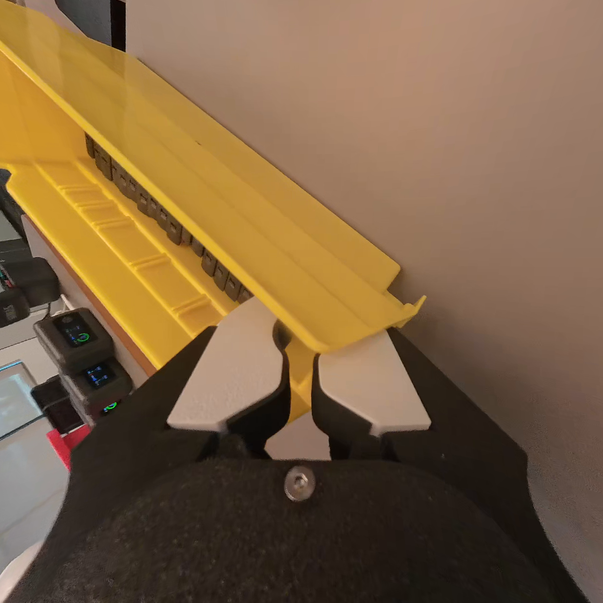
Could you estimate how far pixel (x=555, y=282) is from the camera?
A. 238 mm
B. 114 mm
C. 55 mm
B
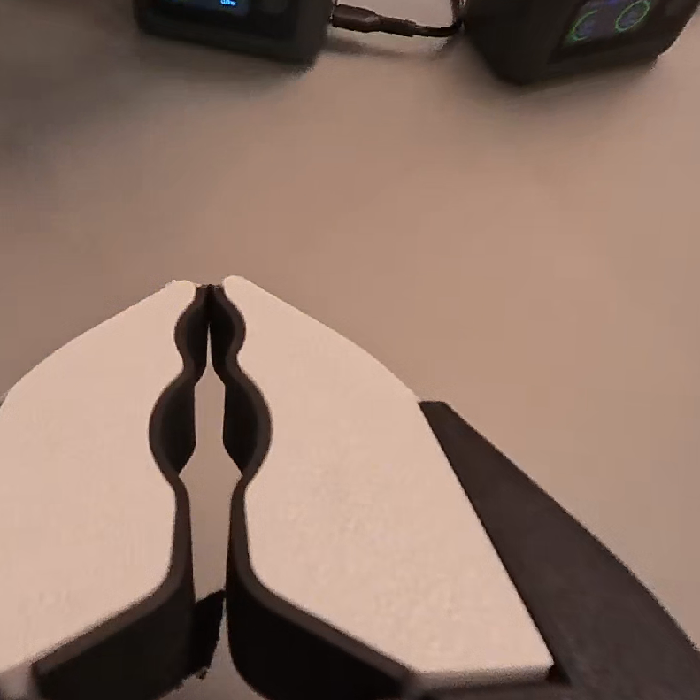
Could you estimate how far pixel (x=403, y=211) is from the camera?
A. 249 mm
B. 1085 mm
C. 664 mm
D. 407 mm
A
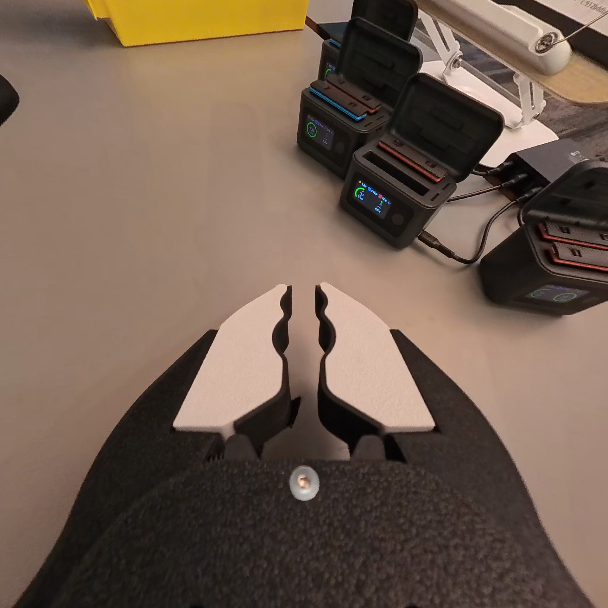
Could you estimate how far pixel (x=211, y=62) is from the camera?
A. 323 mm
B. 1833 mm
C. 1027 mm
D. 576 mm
A
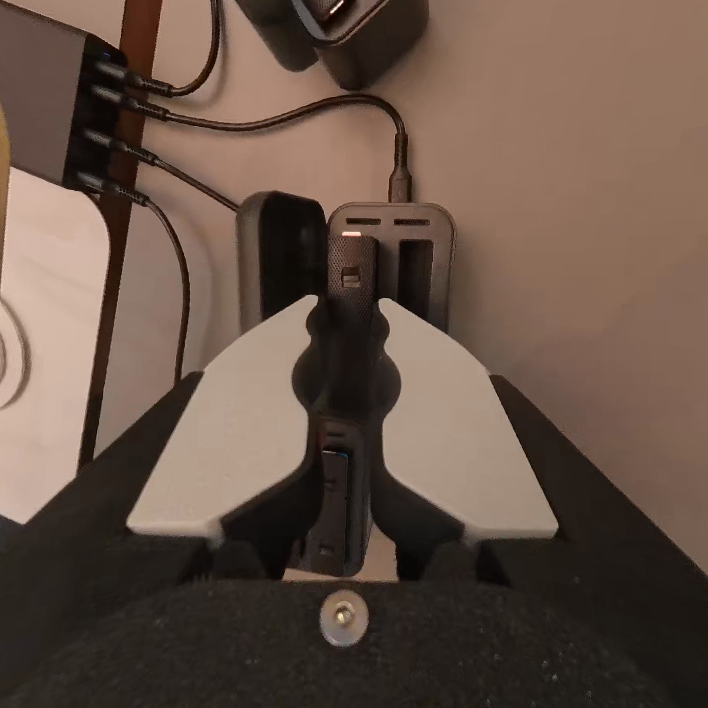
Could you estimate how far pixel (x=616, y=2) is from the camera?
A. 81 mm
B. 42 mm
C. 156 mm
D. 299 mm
C
